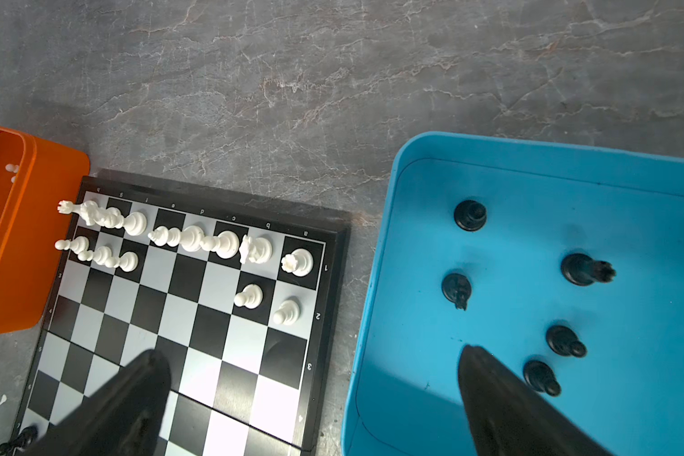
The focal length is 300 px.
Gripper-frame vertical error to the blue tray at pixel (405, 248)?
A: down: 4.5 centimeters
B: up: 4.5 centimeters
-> A
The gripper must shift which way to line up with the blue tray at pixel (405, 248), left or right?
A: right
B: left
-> A
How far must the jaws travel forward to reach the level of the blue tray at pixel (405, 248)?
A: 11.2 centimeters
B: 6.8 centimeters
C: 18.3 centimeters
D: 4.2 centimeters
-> A
